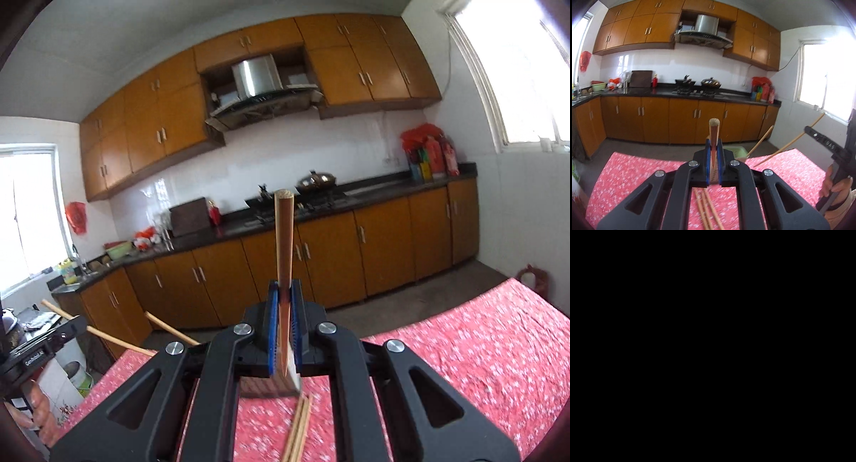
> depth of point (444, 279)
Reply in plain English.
140 centimetres.
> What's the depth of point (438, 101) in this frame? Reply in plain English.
It's 138 centimetres away.
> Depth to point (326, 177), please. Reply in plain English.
That's 152 centimetres.
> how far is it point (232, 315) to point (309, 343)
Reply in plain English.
roughly 168 centimetres
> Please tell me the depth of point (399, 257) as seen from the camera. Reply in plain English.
The camera is 142 centimetres from point (399, 257).
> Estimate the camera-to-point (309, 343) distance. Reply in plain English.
Around 7 centimetres.
